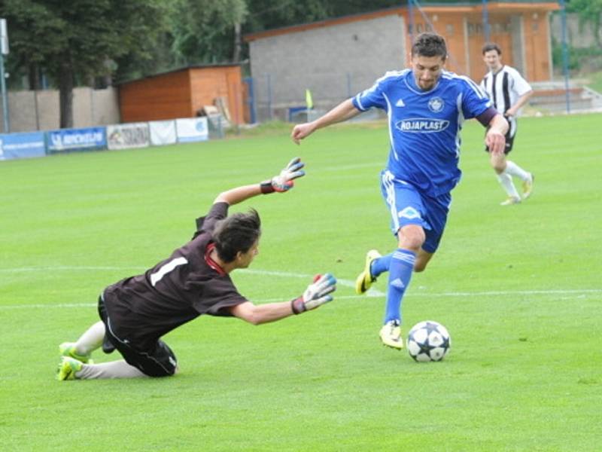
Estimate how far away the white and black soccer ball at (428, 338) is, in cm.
824.6
